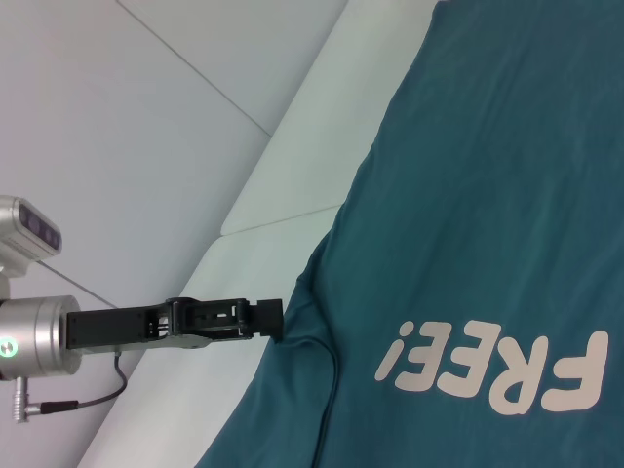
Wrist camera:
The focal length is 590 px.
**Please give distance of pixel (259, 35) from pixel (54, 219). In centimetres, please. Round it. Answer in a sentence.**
It comes to 47 cm.

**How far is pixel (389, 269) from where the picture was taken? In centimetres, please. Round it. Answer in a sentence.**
The depth is 51 cm.

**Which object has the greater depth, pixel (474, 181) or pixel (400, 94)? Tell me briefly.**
Probably pixel (400, 94).

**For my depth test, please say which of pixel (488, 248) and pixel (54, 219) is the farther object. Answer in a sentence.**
Pixel (54, 219) is further away.

